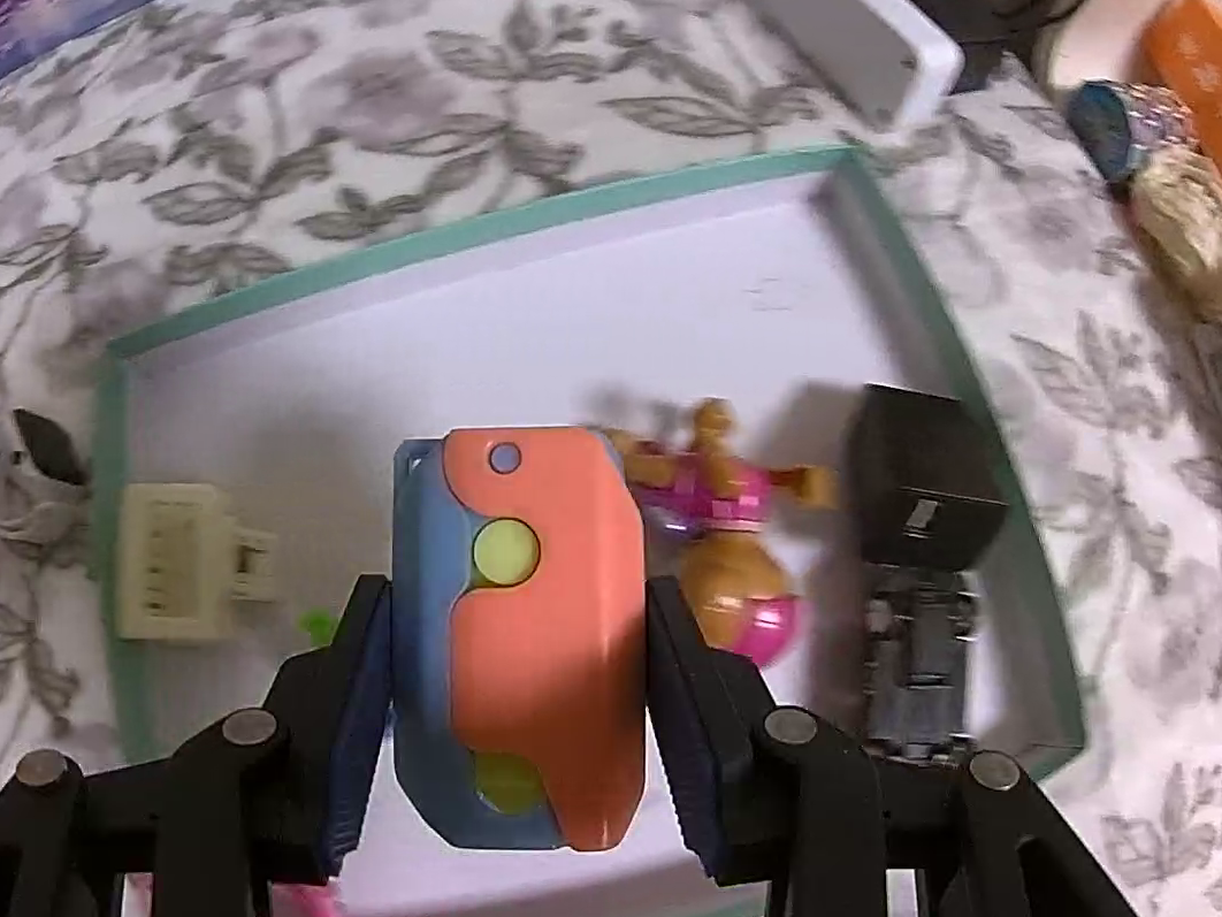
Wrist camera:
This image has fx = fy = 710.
18 mm wide hole, the orange-and-blue plastic toy seen at (516,528) pass or not
Reply YES or NO.
NO
Range to the tray seen at (772,284)?
240 mm
